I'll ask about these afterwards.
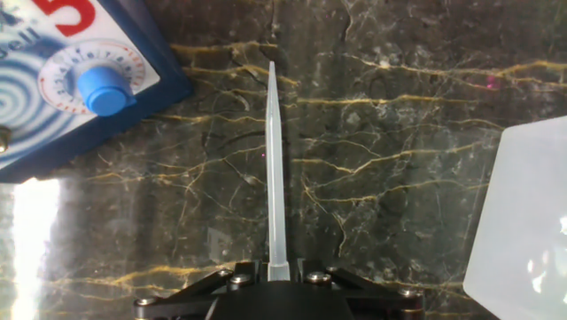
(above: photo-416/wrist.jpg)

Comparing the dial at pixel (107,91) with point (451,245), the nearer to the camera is the dial at pixel (107,91).
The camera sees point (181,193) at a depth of 26.9 centimeters.
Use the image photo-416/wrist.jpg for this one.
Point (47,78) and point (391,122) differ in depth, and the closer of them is point (47,78).
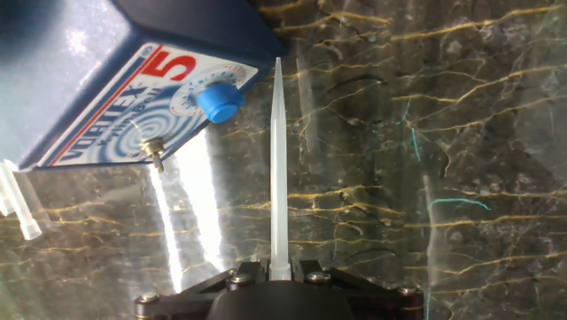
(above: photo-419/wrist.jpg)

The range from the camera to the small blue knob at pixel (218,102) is 22.7 centimeters.
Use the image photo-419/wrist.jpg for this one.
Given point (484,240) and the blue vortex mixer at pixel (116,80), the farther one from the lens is point (484,240).
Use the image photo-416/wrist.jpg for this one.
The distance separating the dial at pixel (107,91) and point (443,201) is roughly 22.2 centimeters.
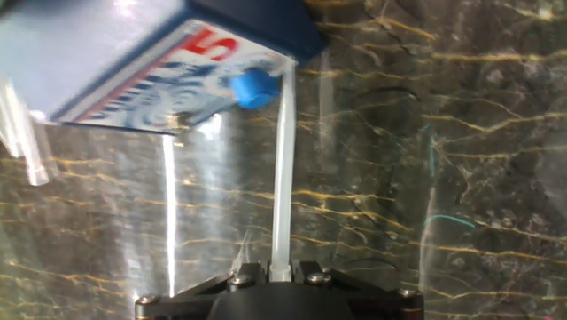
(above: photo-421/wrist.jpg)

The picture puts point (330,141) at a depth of 31.0 centimeters.
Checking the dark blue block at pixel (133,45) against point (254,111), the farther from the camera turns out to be point (254,111).
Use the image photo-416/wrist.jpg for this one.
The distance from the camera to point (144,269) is 26.7 centimeters.
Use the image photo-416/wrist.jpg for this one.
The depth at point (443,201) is 28.0 centimeters.
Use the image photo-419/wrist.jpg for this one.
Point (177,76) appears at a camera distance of 20.6 centimeters.
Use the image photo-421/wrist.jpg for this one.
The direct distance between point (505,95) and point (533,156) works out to 4.8 centimeters.
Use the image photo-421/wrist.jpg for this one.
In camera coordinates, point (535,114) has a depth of 26.1 centimeters.
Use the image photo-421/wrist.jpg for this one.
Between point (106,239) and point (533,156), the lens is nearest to point (533,156).
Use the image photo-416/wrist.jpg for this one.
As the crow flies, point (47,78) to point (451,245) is 26.3 centimeters.
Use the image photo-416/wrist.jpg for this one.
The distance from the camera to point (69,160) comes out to 26.2 centimeters.
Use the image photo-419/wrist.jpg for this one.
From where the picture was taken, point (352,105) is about 29.4 centimeters away.
